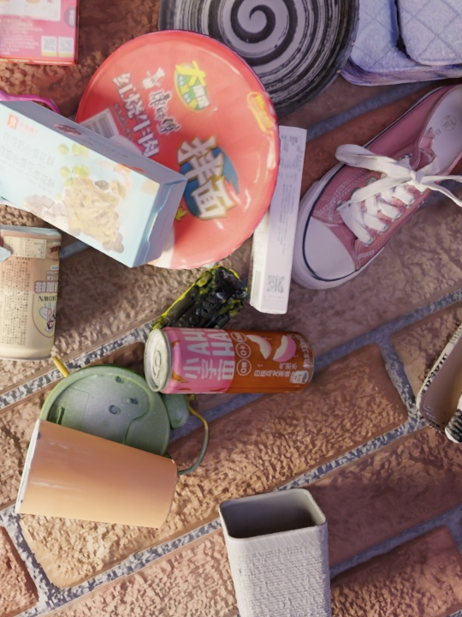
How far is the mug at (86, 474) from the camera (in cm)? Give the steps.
Edges: (24, 464), (171, 502)
True size ~ 12.8 cm
Apparent size = sqrt((171 - 24)**2 + (502 - 464)**2) = 152 px
Focal length ~ 790 px
Distance from the camera = focal length * true size / apparent size = 790 * 12.8 / 152 = 66.5 cm
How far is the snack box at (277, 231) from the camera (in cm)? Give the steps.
Edges: (287, 126), (265, 313)
True size ~ 16.8 cm
Apparent size = sqrt((287 - 265)**2 + (313 - 126)**2) = 188 px
Distance from the camera = focal length * true size / apparent size = 790 * 16.8 / 188 = 70.6 cm
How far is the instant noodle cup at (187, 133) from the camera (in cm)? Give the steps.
Edges: (130, 40), (239, 248)
True size ~ 19.9 cm
Apparent size = sqrt((239 - 130)**2 + (248 - 40)**2) = 235 px
Distance from the camera = focal length * true size / apparent size = 790 * 19.9 / 235 = 66.9 cm
